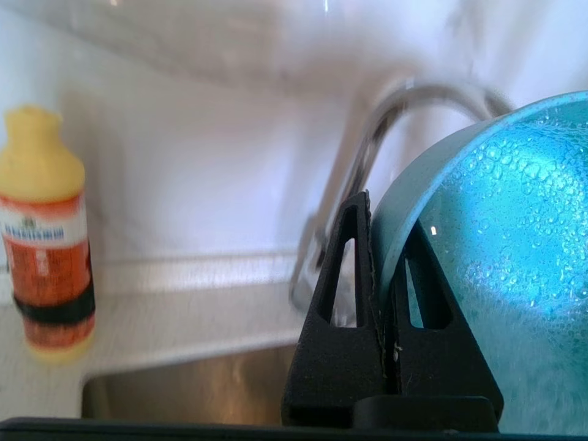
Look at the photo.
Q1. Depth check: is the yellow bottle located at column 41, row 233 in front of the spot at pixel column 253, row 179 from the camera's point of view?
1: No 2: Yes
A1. 2

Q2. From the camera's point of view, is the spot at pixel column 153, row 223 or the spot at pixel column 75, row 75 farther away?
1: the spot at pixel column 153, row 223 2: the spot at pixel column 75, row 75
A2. 1

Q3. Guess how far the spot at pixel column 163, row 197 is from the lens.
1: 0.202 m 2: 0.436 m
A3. 2

